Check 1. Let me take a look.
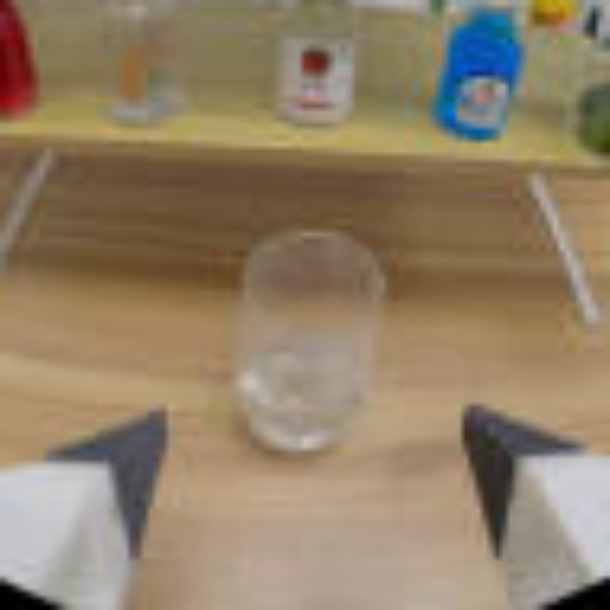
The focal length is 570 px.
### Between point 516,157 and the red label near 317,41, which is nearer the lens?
red label near 317,41

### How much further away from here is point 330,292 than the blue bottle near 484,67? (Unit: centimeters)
5.0

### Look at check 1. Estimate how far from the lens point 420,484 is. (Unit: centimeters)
32.8

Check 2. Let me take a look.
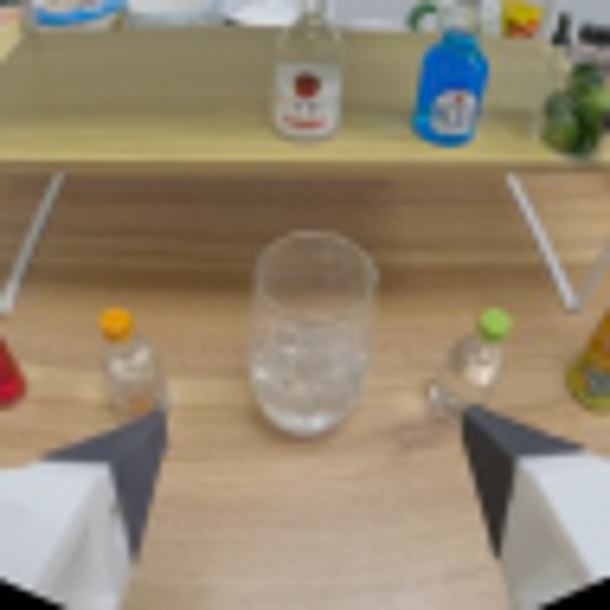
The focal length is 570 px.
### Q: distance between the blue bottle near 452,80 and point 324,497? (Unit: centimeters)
26.5

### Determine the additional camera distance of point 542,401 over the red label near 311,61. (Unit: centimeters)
11.3

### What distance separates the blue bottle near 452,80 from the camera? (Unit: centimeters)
28.9

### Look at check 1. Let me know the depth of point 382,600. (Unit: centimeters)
28.1

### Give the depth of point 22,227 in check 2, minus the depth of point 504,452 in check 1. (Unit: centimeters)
37.3

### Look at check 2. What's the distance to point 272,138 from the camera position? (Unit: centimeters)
32.2

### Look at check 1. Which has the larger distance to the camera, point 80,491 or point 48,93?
point 48,93

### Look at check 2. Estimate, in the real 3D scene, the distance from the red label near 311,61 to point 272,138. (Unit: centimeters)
5.8

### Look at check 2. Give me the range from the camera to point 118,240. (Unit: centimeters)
48.2

